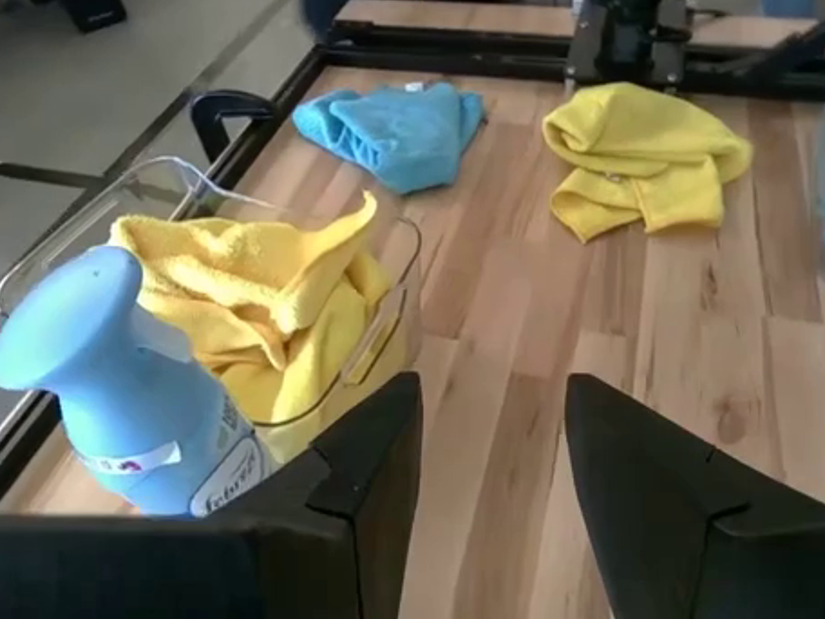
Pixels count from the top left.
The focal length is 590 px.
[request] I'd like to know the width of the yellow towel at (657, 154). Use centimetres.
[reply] Roughly 15.8 centimetres.
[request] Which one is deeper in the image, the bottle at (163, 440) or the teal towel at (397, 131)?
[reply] The teal towel is farther.
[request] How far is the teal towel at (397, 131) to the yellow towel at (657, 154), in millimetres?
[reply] It comes to 251 millimetres.
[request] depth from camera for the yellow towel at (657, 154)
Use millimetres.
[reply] It's roughly 549 millimetres from the lens.
